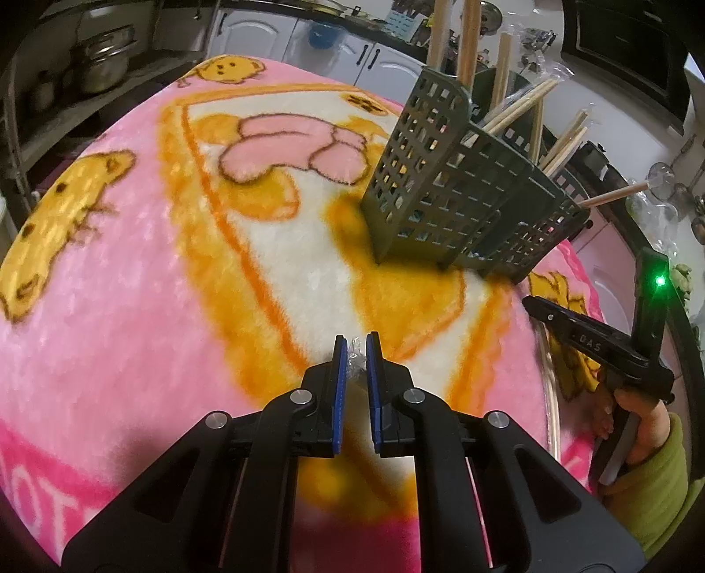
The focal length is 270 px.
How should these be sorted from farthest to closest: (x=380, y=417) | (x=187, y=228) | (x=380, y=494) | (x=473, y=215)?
(x=473, y=215), (x=187, y=228), (x=380, y=494), (x=380, y=417)

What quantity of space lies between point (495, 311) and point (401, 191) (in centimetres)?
12.9

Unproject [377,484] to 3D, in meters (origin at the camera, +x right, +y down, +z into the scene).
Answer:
(0.012, 0.093, 0.099)

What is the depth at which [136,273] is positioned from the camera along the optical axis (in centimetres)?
10.9

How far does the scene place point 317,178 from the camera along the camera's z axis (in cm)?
21.1

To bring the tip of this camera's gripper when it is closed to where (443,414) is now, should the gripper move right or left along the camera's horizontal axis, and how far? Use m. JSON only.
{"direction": "right", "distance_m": 0.027}

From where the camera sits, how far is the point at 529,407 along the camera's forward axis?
0.159m

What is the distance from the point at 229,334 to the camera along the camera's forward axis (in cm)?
11.6

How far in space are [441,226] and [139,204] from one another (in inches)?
7.89

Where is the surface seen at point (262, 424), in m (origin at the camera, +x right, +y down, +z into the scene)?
(-0.024, 0.039, 0.063)

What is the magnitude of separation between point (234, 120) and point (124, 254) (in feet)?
0.616

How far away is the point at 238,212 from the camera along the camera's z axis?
159 millimetres

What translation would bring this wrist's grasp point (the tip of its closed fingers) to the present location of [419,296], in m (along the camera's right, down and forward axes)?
(0.045, -0.024, 0.047)

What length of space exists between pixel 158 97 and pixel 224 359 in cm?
33.3

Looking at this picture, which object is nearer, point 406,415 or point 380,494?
point 406,415

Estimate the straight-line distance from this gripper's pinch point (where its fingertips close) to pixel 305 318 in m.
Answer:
0.029

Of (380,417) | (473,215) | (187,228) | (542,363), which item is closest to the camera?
(380,417)

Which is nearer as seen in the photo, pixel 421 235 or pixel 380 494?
pixel 380 494

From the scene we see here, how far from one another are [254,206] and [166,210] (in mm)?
60

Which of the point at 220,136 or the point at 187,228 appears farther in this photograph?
the point at 220,136

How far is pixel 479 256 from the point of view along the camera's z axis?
0.208m

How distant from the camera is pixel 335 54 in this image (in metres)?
1.016

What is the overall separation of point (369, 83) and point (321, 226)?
1.413 meters

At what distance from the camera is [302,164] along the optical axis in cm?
21.6

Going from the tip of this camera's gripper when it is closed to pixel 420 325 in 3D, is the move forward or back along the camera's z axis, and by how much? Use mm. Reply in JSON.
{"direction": "forward", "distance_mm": 33}

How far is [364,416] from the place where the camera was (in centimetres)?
11.7

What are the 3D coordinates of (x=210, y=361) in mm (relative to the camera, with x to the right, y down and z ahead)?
(-63, 36, 105)
